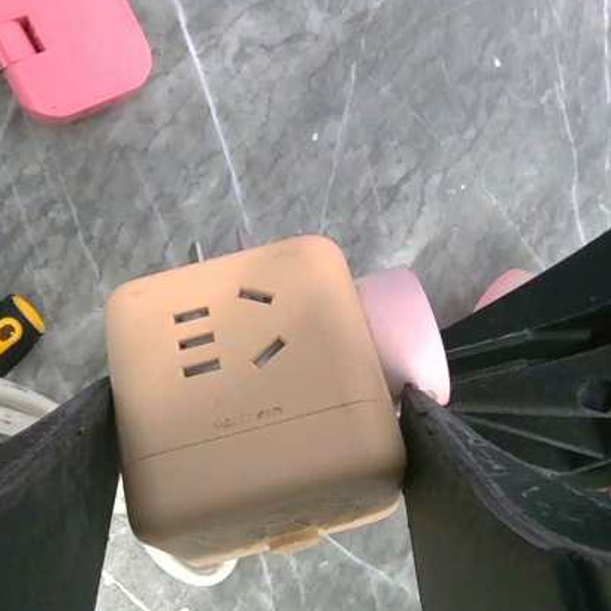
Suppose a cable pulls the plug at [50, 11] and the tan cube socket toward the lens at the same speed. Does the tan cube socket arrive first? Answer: yes
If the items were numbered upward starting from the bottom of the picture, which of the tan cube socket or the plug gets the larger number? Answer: the plug
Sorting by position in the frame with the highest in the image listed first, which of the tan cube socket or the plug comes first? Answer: the plug
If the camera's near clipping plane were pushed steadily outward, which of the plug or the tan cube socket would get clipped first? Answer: the tan cube socket
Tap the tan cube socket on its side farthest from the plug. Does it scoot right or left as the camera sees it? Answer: left
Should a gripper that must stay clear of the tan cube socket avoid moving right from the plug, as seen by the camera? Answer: yes
